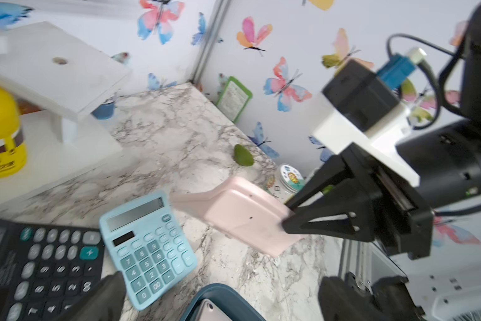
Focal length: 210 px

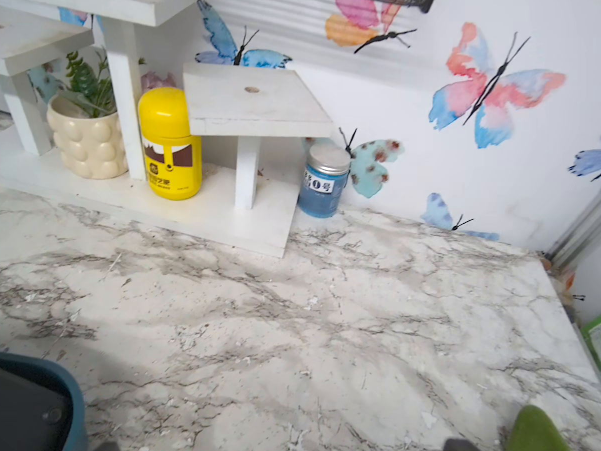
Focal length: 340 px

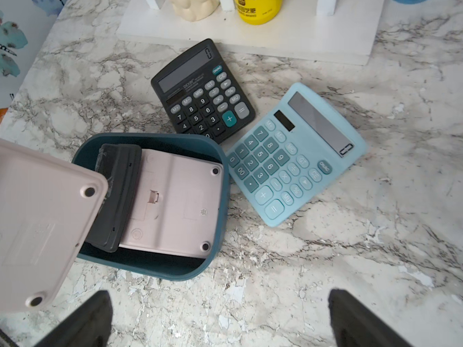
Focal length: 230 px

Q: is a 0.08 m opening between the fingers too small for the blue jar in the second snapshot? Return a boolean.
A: False
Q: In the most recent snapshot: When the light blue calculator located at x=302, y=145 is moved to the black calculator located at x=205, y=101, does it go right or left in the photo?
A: left
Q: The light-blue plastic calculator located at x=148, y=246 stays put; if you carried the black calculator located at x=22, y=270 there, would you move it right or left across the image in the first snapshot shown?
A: right
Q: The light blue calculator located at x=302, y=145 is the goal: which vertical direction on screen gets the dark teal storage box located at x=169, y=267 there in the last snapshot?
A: up
